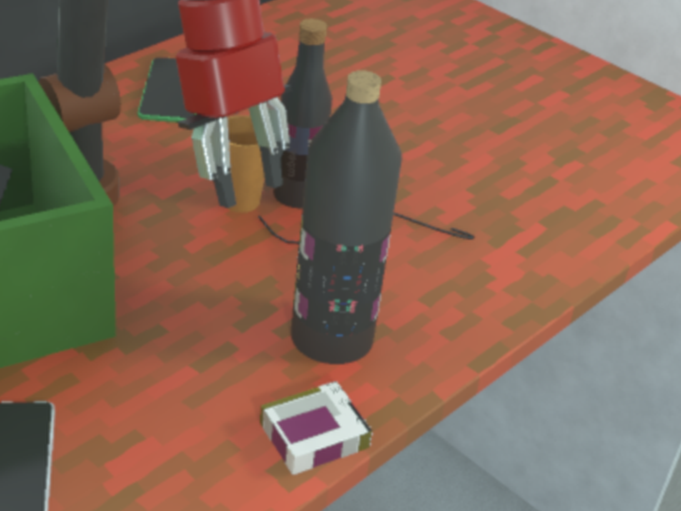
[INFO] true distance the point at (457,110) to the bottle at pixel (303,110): 0.36 meters.
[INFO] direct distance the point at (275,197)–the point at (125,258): 0.21 meters.
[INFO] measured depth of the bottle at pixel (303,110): 1.31 meters.
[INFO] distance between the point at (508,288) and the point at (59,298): 0.50 meters.
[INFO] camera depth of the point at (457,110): 1.61 meters.
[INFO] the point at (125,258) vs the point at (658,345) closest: The point at (125,258).
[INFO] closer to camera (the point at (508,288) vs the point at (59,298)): The point at (59,298).
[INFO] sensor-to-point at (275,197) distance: 1.41 meters.
